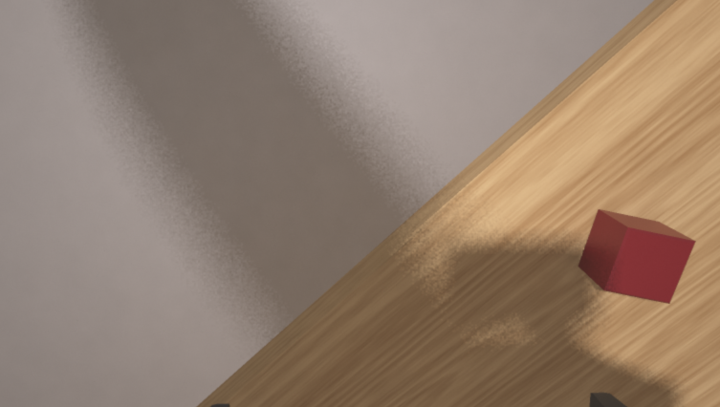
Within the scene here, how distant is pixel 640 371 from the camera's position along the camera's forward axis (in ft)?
0.971

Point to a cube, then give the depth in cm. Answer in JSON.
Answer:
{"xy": [635, 256], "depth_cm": 24.2}

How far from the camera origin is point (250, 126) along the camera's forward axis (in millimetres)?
863

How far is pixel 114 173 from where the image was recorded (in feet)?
2.901

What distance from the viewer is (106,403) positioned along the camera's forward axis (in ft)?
3.309

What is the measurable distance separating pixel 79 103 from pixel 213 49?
25.0cm

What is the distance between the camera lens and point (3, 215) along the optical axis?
90.5 cm

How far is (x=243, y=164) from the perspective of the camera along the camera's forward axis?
2.887 feet

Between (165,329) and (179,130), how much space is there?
383 mm

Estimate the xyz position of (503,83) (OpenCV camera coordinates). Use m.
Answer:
(0.234, -0.196, 0.844)

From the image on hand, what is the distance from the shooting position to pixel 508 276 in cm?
28.1

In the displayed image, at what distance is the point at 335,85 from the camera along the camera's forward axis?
0.845 meters

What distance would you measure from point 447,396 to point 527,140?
0.154 metres

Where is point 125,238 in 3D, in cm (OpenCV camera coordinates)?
(-42.5, 6.3, 91.6)

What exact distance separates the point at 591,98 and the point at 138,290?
89.4cm

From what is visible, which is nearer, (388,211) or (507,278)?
(507,278)

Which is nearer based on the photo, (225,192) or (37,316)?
(225,192)

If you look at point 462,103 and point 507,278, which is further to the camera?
point 462,103
